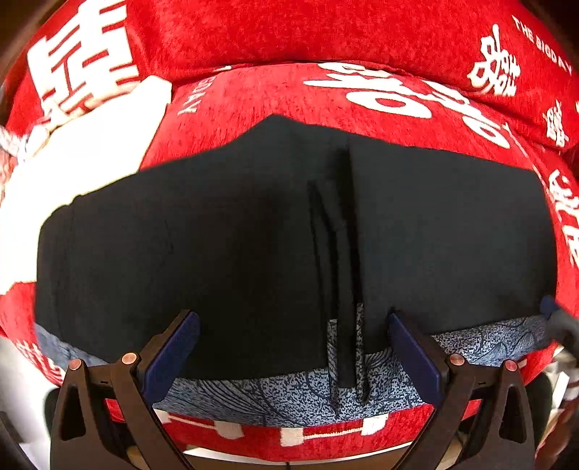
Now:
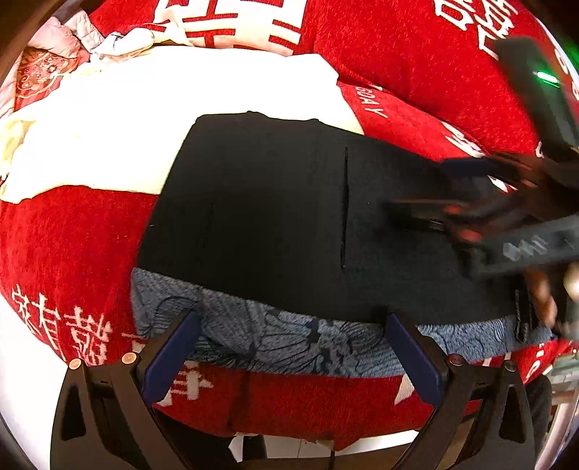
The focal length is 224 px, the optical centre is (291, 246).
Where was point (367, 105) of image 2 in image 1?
[185, 106]
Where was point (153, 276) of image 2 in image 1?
[39, 325]
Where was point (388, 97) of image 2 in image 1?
[229, 75]
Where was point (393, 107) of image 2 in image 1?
[224, 86]
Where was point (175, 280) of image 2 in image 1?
[43, 326]
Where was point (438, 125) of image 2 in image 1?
[303, 71]
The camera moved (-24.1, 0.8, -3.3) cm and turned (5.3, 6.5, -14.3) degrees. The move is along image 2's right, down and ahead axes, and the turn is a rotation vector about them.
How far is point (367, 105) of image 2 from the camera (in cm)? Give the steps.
Match in image 1: (185, 106)
Lens distortion: too large to triangulate
Estimated depth: about 27.7 cm
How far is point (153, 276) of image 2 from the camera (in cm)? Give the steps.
Match in image 1: (39, 325)
Lens distortion: too large to triangulate
Estimated depth: about 10.5 cm
